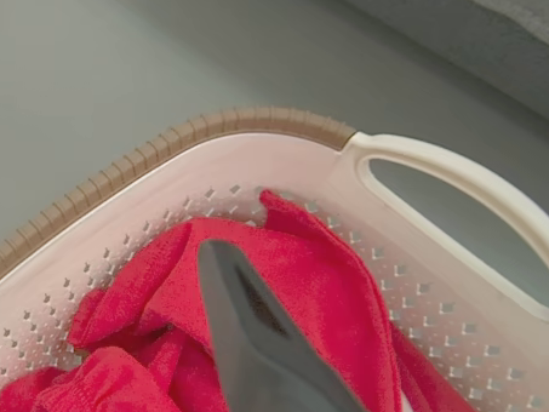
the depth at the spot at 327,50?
around 53.6 centimeters
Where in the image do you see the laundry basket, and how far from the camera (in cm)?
250,119, 28.2 centimeters
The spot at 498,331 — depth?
around 29.1 centimeters
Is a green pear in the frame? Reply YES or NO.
NO
